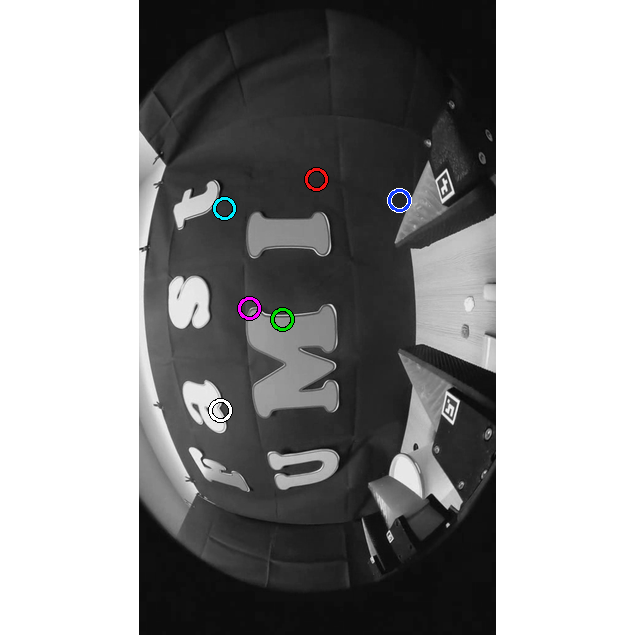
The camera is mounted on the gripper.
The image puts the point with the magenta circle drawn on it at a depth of 19.3 inches.
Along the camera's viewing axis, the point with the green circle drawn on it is 19.6 inches out.
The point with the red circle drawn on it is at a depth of 20.1 inches.
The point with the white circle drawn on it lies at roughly 18.9 inches from the camera.
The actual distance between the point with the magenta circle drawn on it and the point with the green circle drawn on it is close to 4.1 inches.
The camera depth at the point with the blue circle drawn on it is 21.4 inches.
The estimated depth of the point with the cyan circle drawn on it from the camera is 18.8 inches.
